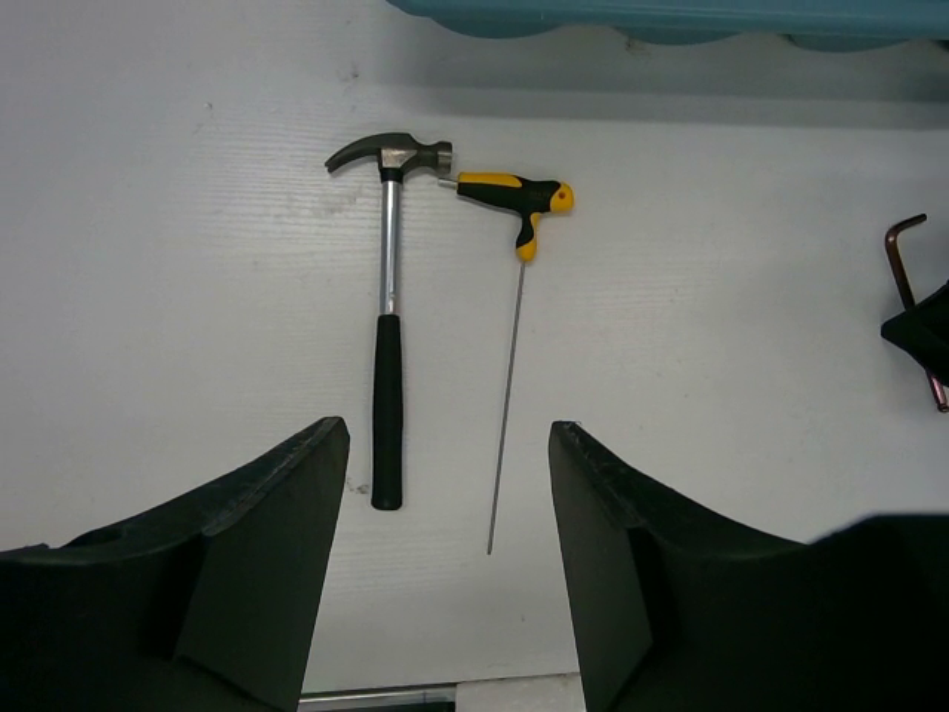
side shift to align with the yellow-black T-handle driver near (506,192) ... right 1 in
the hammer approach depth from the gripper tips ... 10 in
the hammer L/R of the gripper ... left
